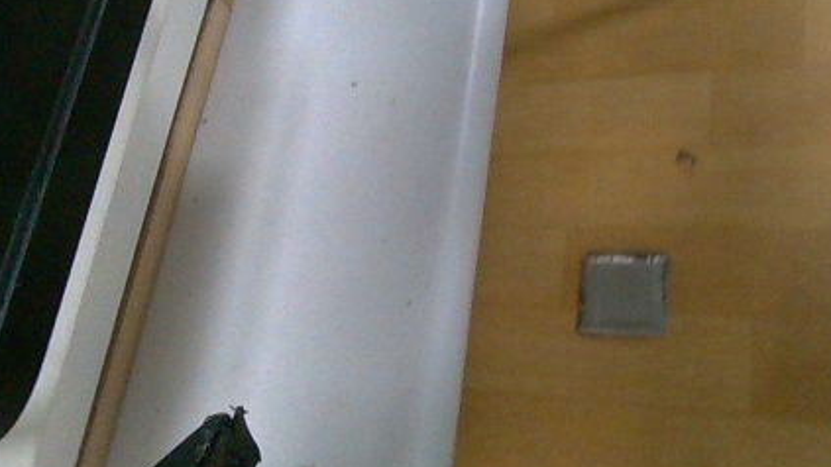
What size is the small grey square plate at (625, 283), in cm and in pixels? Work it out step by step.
Real span ≈ 11.3 cm
Opposite edges: (581, 292), (666, 296)
Span in the image = √((666 - 581)² + (296 - 292)²) = 85 px
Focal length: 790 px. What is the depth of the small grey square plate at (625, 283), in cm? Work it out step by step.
Distance = focal length · real span / span in the image = 790 · 11.3 / 85 = 105.0 cm
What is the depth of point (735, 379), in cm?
97.0
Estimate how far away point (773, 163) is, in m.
1.043
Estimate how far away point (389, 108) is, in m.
0.351
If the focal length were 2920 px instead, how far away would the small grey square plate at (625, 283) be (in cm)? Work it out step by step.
Distance = focal length · real span / span in the image = 2920 · 11.3 / 85 = 388.2 cm
